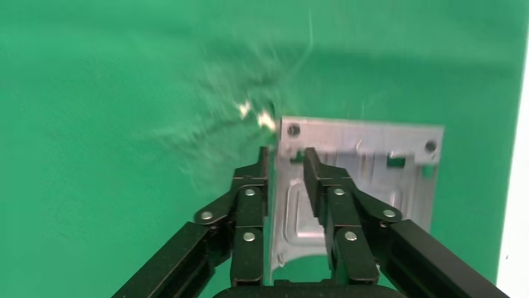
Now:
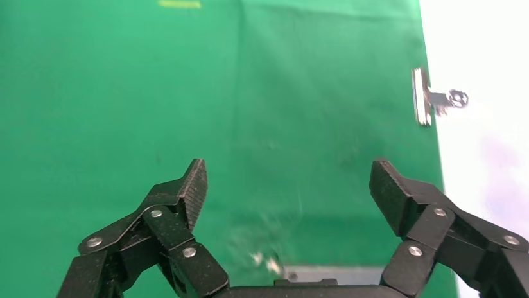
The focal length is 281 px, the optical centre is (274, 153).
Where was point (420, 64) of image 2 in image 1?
out of view
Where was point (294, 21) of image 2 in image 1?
out of view
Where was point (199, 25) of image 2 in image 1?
out of view
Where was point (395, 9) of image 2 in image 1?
out of view
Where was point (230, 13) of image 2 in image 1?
out of view
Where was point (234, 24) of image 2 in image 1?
out of view
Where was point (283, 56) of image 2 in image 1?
out of view
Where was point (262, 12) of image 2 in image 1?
out of view
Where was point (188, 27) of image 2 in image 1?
out of view
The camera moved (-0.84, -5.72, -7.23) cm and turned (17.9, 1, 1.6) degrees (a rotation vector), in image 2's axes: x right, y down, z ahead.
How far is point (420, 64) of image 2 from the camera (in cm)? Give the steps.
Match in image 1: out of view, so can't triangulate
Depth ≈ 36.4 cm
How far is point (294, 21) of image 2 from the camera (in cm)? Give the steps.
Match in image 1: out of view, so can't triangulate
Depth ≈ 36.1 cm
